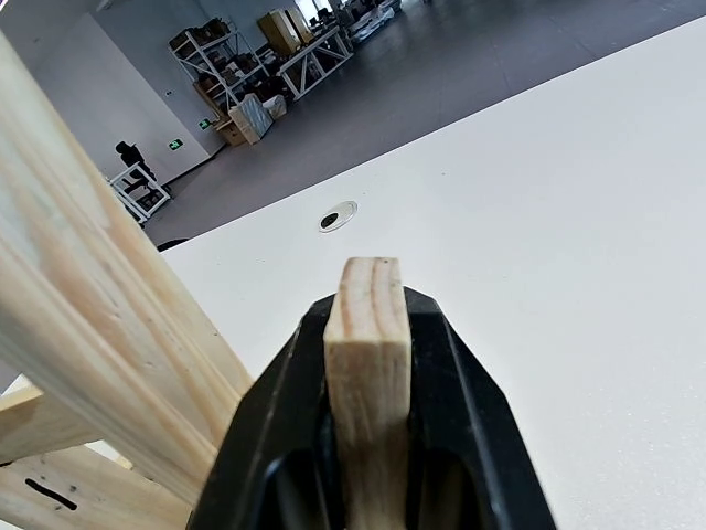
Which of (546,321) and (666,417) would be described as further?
(546,321)

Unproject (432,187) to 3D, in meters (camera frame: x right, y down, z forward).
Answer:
(0.073, -0.101, 0.358)

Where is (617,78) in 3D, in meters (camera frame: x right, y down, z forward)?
(0.248, -0.199, 0.327)

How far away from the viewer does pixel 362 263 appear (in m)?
0.08

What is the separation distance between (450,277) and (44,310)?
0.761 feet

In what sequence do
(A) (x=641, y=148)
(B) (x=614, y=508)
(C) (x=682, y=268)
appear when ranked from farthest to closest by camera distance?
(A) (x=641, y=148)
(C) (x=682, y=268)
(B) (x=614, y=508)

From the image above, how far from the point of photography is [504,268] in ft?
0.79

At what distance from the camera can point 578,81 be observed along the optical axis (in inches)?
14.04

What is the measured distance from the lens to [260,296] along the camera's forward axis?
0.38 m

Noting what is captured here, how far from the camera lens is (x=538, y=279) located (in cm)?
22.2

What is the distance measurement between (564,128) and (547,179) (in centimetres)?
7.5

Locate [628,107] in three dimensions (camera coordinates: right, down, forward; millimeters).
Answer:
(232, -153, 292)

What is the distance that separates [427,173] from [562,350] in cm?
25.7

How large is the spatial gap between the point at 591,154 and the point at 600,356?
0.618ft

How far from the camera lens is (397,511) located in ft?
0.21

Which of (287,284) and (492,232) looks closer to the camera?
(492,232)

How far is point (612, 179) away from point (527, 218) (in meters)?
0.06

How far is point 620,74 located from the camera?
0.33 meters

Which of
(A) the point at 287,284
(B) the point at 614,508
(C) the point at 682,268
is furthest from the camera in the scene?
(A) the point at 287,284

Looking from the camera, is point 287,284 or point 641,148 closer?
point 641,148

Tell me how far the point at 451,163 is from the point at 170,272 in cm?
33.9

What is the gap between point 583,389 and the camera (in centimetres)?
16.8

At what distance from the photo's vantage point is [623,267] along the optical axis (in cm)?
20.0
